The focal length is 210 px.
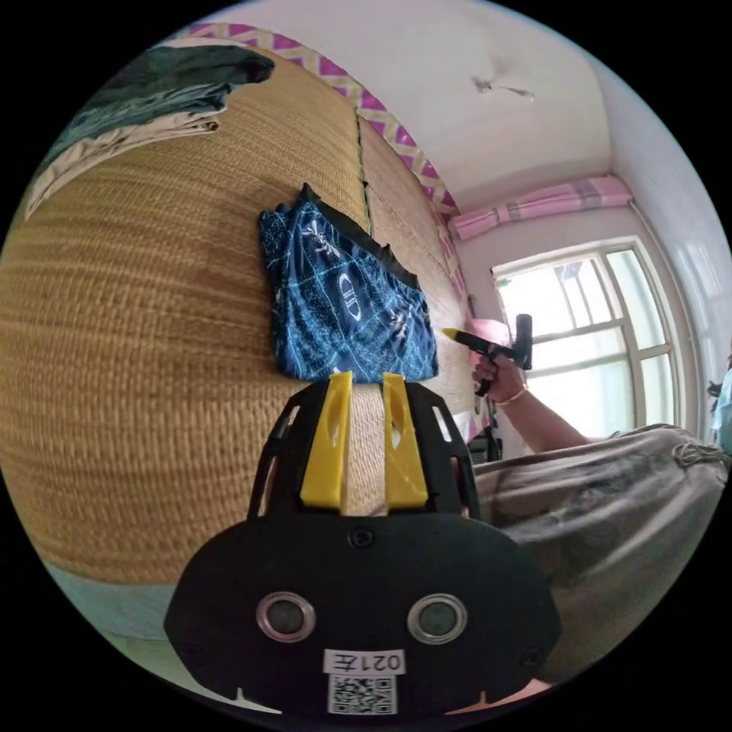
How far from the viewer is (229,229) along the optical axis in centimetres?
20.6

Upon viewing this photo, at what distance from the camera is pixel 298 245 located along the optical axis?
0.935 ft

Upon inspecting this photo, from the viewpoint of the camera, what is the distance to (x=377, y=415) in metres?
0.390

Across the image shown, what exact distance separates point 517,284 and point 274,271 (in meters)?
2.024

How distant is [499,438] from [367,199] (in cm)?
167.7

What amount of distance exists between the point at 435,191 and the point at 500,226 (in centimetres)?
66.8

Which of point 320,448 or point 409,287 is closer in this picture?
point 320,448

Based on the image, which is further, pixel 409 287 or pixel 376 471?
pixel 409 287

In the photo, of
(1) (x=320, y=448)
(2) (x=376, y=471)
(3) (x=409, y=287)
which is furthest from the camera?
(3) (x=409, y=287)

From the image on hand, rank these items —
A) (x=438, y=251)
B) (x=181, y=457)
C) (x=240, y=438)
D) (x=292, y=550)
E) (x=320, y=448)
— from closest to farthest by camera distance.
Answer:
(x=292, y=550)
(x=320, y=448)
(x=181, y=457)
(x=240, y=438)
(x=438, y=251)

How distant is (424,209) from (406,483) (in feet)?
5.243

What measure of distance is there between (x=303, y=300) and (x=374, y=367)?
18.2cm

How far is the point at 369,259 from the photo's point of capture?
450mm

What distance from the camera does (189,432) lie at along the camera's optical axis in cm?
15.6

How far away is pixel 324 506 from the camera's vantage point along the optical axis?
6.1cm

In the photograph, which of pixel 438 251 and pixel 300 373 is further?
pixel 438 251

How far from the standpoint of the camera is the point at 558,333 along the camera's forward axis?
1319 millimetres

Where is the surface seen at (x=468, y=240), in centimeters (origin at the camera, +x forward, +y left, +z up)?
(166.8, -95.1, 123.5)

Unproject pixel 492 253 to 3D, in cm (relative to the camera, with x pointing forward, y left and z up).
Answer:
(154.3, -111.3, 105.0)

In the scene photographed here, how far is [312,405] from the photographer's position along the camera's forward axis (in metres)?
0.096

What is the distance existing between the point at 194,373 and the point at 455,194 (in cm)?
232.0

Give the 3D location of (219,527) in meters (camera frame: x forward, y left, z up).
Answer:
(0.148, 0.146, -0.154)

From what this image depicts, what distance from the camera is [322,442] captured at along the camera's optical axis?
80mm
